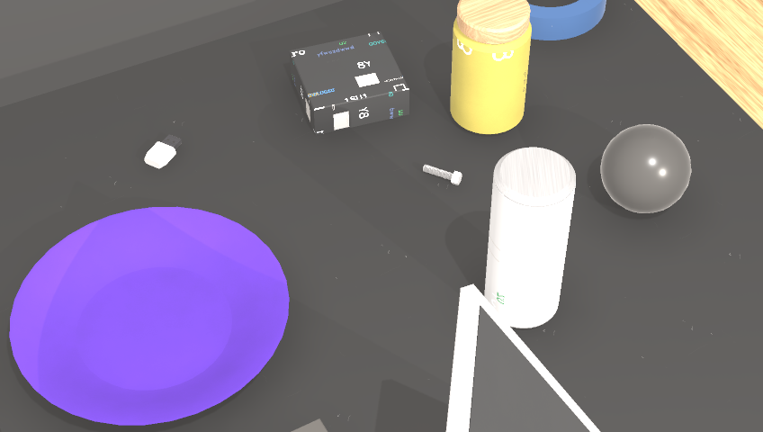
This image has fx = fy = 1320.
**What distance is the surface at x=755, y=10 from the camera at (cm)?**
264.6

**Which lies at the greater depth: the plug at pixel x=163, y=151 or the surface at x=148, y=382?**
plug at pixel x=163, y=151

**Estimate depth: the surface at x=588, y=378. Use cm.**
89.9

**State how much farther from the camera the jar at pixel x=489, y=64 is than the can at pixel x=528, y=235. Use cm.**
14.8

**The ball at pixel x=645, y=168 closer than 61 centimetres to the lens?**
No.

